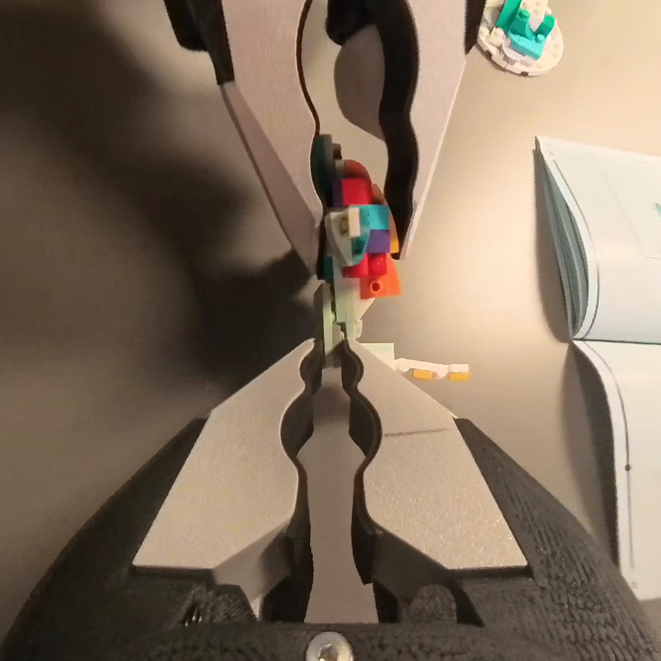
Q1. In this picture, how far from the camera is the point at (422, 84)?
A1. 0.134 meters.

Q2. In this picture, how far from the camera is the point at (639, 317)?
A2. 0.207 meters.

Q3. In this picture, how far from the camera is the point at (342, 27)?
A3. 0.153 meters.

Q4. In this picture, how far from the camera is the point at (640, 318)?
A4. 0.207 meters.

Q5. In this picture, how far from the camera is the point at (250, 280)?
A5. 0.181 meters.

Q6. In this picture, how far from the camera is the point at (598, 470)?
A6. 0.183 meters.

